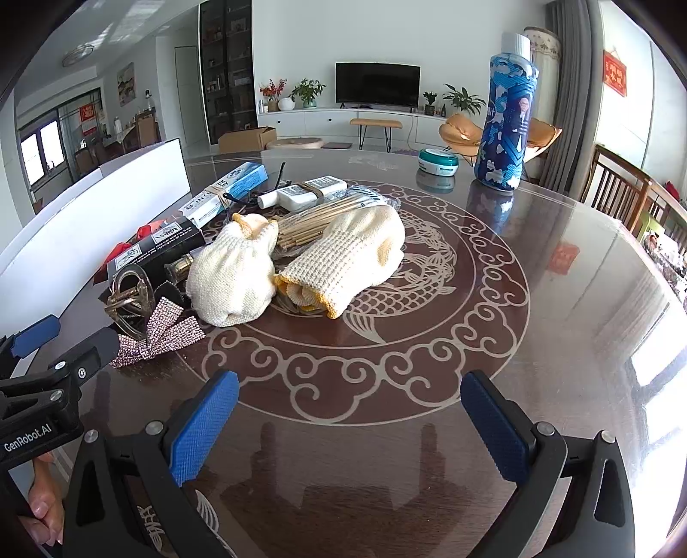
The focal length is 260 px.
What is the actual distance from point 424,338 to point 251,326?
4.69 inches

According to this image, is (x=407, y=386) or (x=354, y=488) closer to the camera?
(x=354, y=488)

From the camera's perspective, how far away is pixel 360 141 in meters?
2.42

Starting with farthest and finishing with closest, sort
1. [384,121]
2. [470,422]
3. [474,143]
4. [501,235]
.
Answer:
[384,121] → [474,143] → [501,235] → [470,422]

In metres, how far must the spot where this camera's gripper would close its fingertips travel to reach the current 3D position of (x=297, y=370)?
0.04

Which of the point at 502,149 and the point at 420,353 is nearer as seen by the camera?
the point at 420,353

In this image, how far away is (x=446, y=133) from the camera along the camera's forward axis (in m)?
1.57

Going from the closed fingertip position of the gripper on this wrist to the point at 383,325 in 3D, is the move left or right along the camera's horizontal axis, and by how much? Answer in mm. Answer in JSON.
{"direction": "right", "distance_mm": 23}

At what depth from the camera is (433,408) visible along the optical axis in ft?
0.44

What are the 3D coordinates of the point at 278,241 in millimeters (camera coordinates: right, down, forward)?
(-64, -49, 231)

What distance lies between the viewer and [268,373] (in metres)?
0.15

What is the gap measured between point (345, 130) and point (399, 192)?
263.3 cm

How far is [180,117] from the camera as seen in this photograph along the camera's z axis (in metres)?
3.21

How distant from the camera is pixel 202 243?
216 millimetres

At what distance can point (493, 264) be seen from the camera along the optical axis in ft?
0.76

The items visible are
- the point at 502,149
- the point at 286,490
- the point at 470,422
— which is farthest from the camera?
the point at 502,149

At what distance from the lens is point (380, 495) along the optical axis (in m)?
0.10

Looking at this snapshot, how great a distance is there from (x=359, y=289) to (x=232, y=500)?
151 mm

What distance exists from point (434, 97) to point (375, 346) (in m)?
2.93

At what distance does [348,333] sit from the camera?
0.570 feet

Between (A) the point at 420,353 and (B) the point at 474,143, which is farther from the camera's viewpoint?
(B) the point at 474,143

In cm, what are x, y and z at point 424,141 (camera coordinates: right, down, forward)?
(78.4, -156.9, 230.2)

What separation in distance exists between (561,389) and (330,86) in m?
3.20

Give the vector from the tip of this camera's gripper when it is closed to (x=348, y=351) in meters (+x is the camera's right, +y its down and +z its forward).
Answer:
(-0.001, -0.001, 0.035)

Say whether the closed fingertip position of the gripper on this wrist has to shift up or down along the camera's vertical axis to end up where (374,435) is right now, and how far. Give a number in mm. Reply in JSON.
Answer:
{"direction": "down", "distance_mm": 38}

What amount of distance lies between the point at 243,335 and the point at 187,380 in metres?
0.05

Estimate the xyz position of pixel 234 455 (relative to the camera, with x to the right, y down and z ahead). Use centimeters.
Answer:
(-6.1, 8.6, 11.3)
